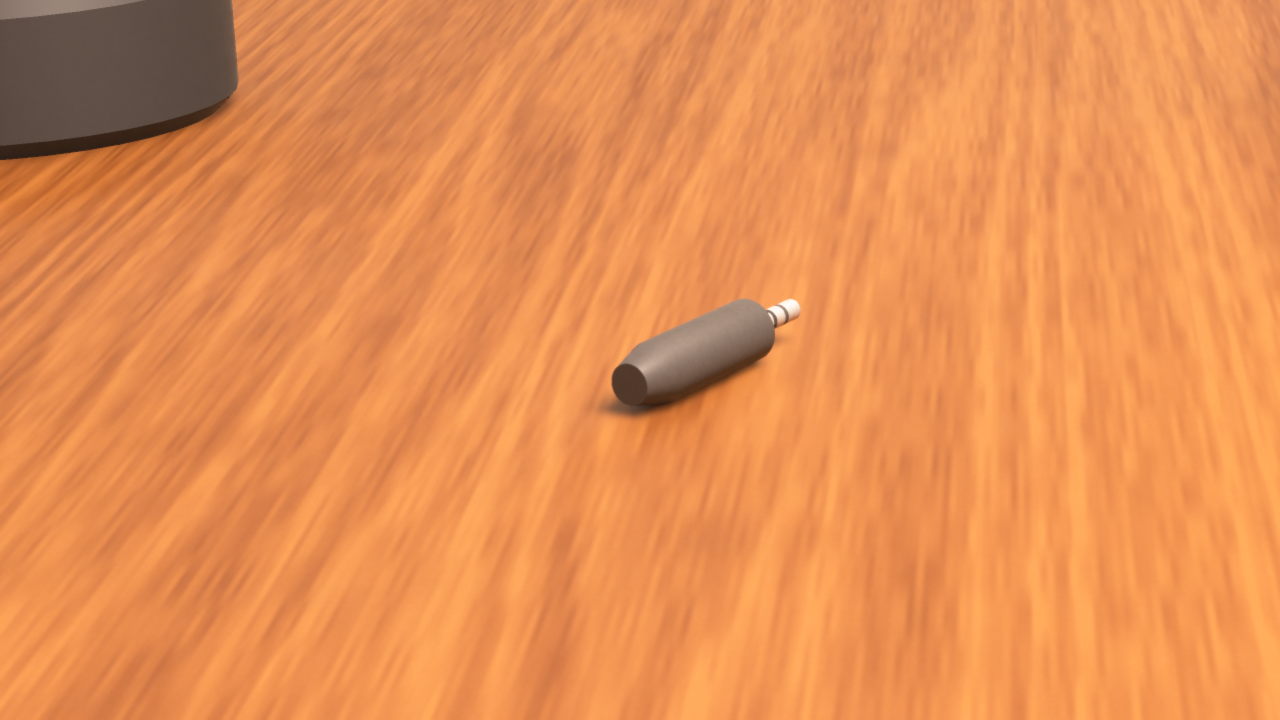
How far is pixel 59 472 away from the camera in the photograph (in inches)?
20.31

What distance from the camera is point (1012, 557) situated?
459 millimetres

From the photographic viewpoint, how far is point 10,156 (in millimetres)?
731

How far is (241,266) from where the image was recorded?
24.89 inches

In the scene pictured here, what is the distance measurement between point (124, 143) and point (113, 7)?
0.102 feet

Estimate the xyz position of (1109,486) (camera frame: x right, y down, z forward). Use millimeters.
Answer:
(67, 18, 485)

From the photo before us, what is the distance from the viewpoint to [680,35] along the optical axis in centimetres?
83.1

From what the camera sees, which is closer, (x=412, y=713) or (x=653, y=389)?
(x=412, y=713)

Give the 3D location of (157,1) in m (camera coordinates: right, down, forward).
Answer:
(-0.104, -0.077, 0.737)

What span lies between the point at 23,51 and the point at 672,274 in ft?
0.600

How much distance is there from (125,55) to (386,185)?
79mm

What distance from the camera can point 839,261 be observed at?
24.18 inches

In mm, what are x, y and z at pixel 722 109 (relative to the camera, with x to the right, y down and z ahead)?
(18, -55, 745)

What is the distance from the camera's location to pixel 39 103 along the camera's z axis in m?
0.726

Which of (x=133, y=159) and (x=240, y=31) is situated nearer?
(x=133, y=159)

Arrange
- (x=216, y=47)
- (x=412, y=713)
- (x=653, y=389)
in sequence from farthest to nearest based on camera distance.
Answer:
1. (x=216, y=47)
2. (x=653, y=389)
3. (x=412, y=713)

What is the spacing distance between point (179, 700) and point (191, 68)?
1.130 feet

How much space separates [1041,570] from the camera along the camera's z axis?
45.3 cm

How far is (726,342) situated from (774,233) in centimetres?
9.9

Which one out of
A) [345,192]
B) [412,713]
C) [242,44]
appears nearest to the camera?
[412,713]

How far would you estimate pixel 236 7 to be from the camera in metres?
0.899

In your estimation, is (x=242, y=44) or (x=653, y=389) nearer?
(x=653, y=389)

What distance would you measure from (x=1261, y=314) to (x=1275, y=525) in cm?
10.7
